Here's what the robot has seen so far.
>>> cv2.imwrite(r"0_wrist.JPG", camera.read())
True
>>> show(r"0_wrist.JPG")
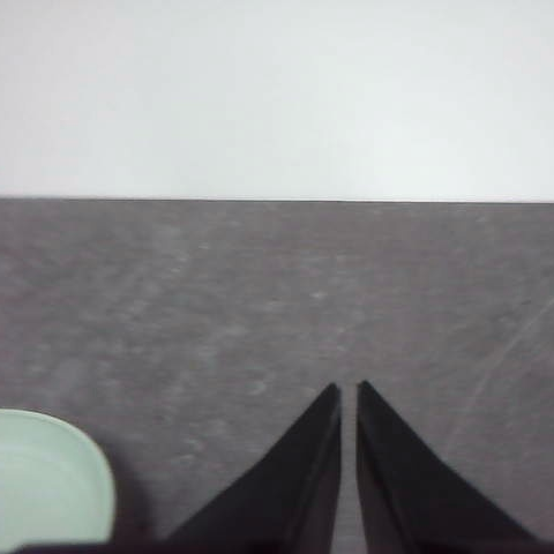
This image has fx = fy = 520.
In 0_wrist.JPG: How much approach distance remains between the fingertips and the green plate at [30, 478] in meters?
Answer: 0.118 m
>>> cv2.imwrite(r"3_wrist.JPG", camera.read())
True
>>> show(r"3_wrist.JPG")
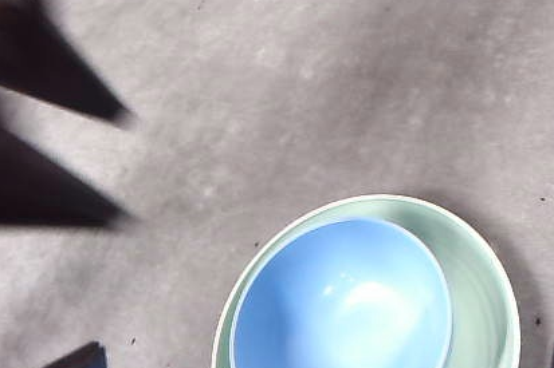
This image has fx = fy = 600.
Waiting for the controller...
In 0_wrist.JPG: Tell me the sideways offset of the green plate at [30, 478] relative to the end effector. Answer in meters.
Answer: left 0.170 m
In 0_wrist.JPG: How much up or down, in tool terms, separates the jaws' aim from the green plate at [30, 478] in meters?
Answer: down 0.131 m
